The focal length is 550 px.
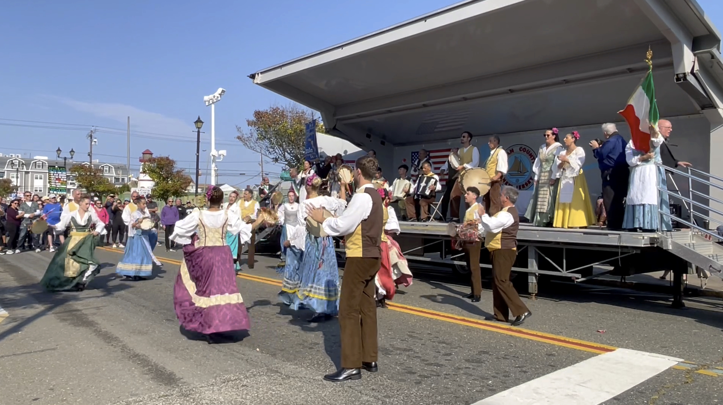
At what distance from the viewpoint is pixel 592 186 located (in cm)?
1148

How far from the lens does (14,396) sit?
4129 millimetres

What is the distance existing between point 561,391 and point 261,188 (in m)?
13.9

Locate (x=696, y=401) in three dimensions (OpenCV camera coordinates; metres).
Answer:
(2.43, 1.45, 4.03)

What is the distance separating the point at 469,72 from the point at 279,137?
22078 mm

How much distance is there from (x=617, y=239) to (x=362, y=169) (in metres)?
4.35

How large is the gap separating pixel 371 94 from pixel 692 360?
980 cm

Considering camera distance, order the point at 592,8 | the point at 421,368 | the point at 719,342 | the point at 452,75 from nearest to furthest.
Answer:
the point at 421,368
the point at 719,342
the point at 592,8
the point at 452,75

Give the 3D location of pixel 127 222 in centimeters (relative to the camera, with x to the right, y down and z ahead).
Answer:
(-488, 41, 1155)

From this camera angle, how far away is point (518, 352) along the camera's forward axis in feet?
17.8

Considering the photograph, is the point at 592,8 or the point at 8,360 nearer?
the point at 8,360

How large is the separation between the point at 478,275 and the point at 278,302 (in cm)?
304

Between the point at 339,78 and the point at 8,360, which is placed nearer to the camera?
the point at 8,360

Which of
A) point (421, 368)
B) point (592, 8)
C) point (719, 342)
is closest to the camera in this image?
point (421, 368)

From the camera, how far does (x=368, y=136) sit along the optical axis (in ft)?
50.3

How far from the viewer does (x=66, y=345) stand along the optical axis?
5629 mm

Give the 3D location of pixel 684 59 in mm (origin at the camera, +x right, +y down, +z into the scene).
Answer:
(4744, -2100, 8133)

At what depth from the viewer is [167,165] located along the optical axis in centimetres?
3775

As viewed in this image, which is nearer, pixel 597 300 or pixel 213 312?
pixel 213 312

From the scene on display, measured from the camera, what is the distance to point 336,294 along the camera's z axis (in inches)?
268

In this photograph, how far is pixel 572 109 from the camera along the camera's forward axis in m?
11.4

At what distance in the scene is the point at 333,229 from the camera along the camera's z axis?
4.44 meters

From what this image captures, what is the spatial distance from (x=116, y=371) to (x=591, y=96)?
954cm
